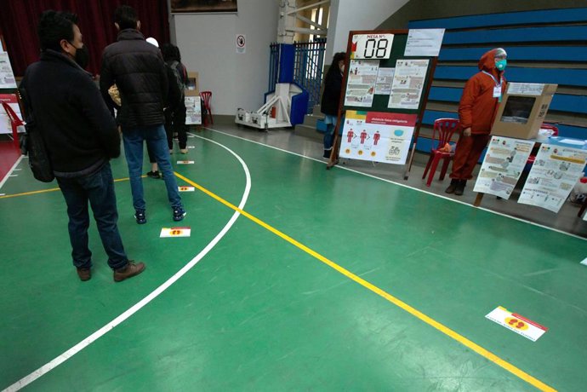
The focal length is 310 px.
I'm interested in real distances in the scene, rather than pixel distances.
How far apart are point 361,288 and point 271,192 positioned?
2.13 metres

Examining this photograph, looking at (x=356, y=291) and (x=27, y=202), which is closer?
(x=356, y=291)

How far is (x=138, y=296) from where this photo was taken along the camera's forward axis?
211cm

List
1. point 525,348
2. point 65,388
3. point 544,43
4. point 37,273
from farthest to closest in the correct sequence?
point 544,43 → point 37,273 → point 525,348 → point 65,388

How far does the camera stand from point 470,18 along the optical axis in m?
6.53

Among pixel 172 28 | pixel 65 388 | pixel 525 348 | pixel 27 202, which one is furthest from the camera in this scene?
pixel 172 28

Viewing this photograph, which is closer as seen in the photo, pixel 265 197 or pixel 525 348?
pixel 525 348

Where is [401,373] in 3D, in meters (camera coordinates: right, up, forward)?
(0.60, -0.98, 1.69)

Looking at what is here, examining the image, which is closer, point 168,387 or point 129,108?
point 168,387

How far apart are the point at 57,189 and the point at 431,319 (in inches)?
170

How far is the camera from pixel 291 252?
275cm

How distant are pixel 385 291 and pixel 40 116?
2.48 m

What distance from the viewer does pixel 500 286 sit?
2486 mm

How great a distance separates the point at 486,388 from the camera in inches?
64.7

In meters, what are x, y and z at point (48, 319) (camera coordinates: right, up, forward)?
(-1.52, -0.77, 1.89)

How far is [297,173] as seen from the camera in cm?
505

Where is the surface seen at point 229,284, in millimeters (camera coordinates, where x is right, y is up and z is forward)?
(-482, -661, 2293)

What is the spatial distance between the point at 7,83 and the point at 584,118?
33.7ft

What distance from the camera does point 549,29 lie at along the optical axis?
17.6 feet

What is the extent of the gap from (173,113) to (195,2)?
4944mm

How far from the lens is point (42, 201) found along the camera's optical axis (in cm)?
346

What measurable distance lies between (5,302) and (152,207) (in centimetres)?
162

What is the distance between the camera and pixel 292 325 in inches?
76.7
